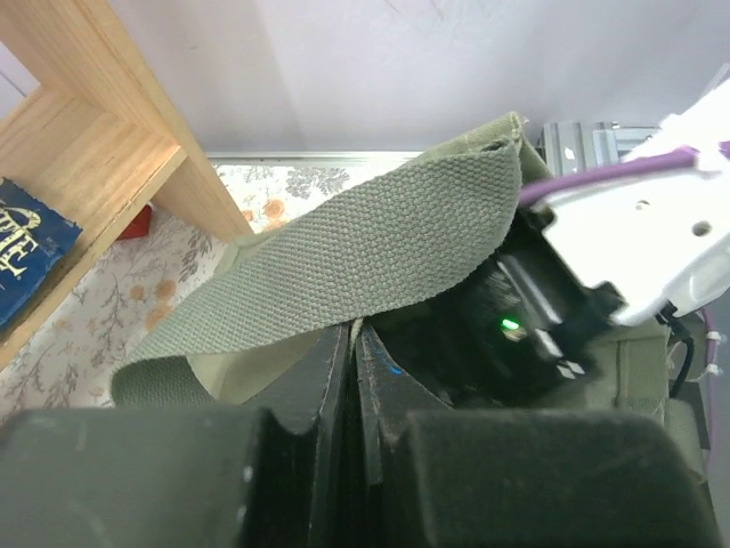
- depth at point column 58, row 154: 39.8 centimeters.
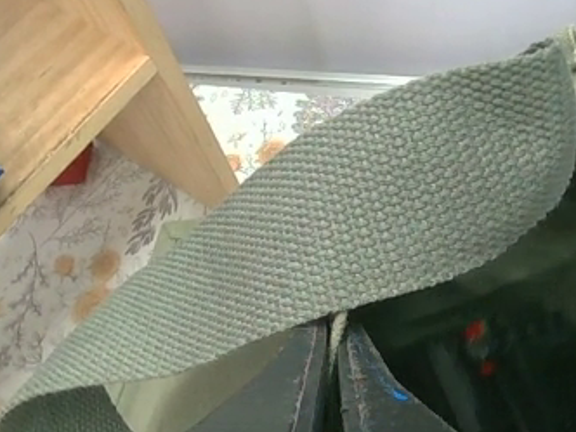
- depth at point column 439, row 222: 12.4 centimeters.
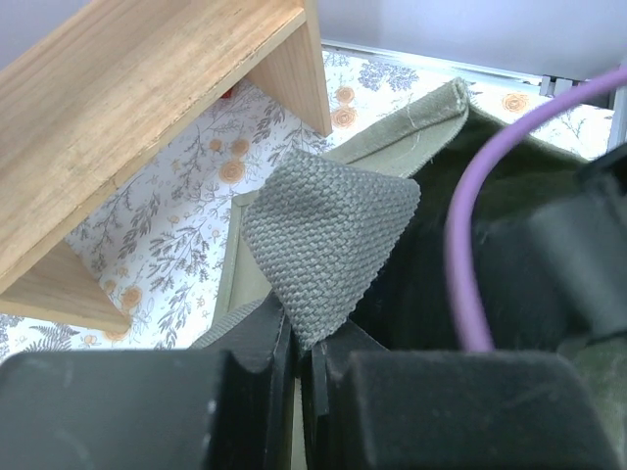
- depth at point column 266, row 253: 9.9 centimeters.
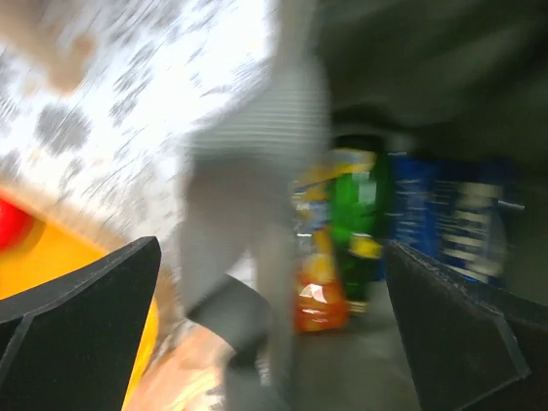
- depth at point column 168, row 74: 43.2 centimeters.
